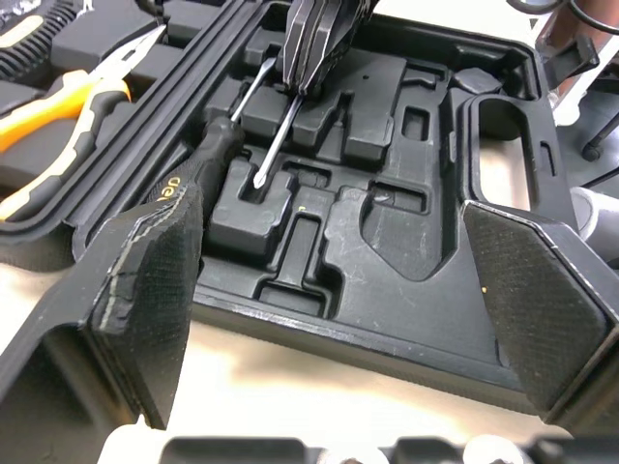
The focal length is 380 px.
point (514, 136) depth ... 228 millimeters
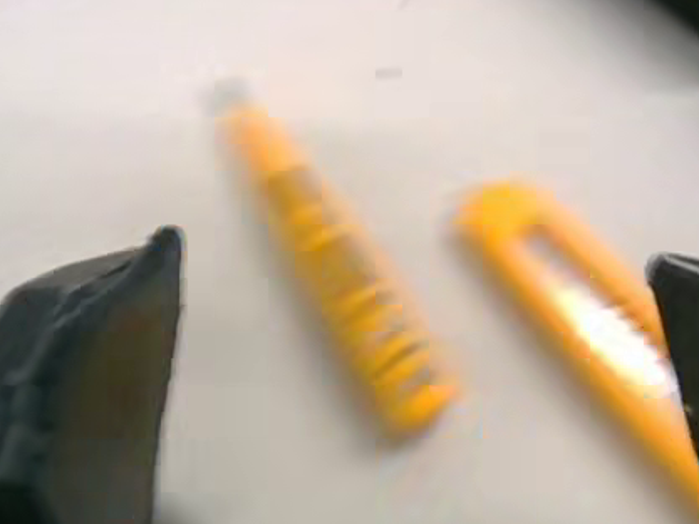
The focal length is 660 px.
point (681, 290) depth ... 90 millimeters
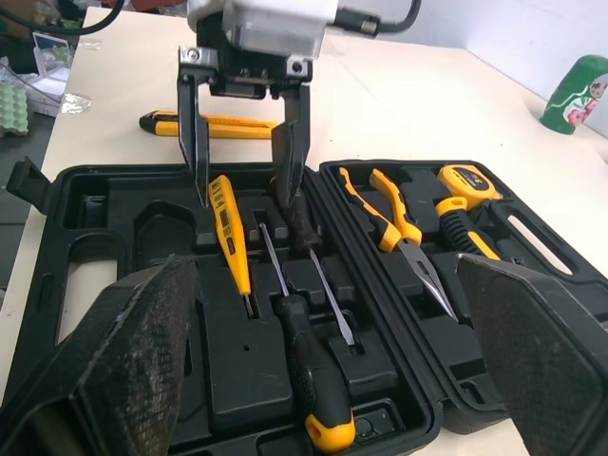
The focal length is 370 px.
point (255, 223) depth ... 274 millimeters
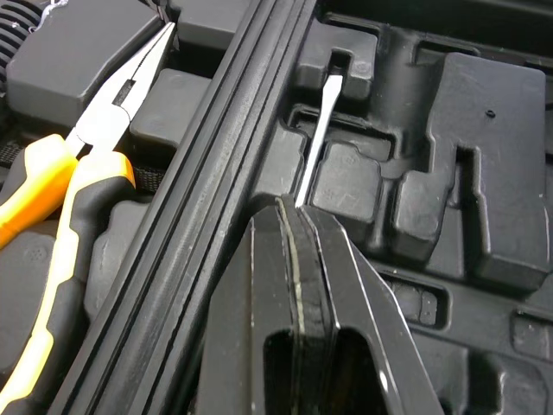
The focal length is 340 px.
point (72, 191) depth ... 97 millimeters
